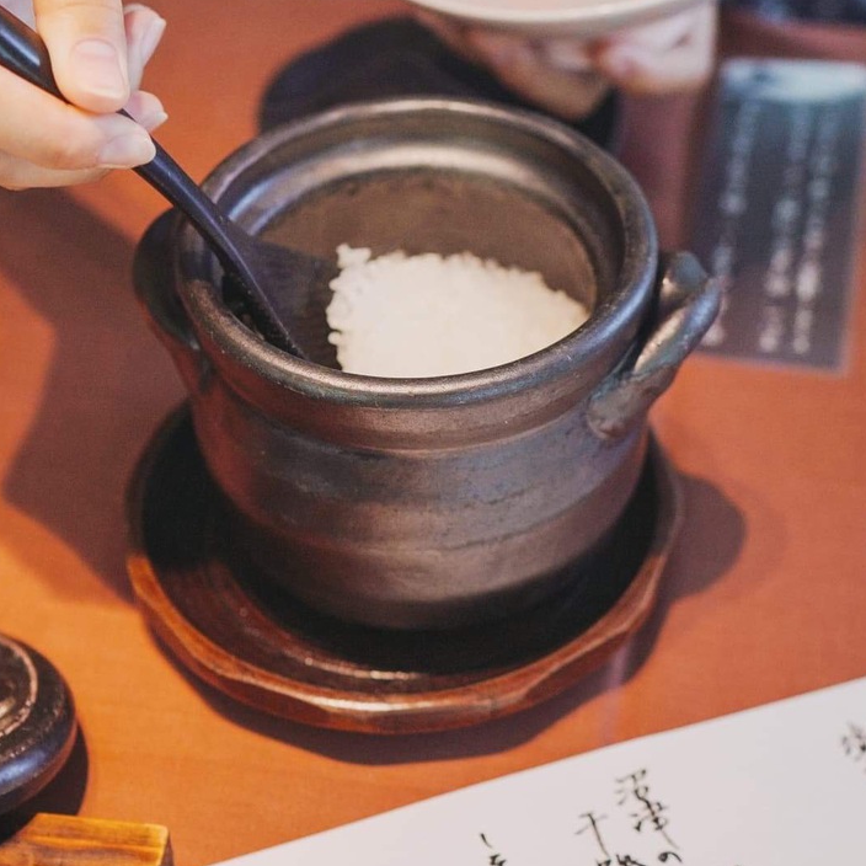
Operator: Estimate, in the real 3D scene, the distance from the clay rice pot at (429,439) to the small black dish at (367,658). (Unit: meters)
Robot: My estimate is 0.094 m.
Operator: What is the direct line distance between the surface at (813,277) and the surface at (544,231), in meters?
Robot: About 0.164 m, straight-line.
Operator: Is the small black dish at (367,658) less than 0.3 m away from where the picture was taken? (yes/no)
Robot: no
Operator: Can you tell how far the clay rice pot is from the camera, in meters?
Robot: It's about 0.612 m away.
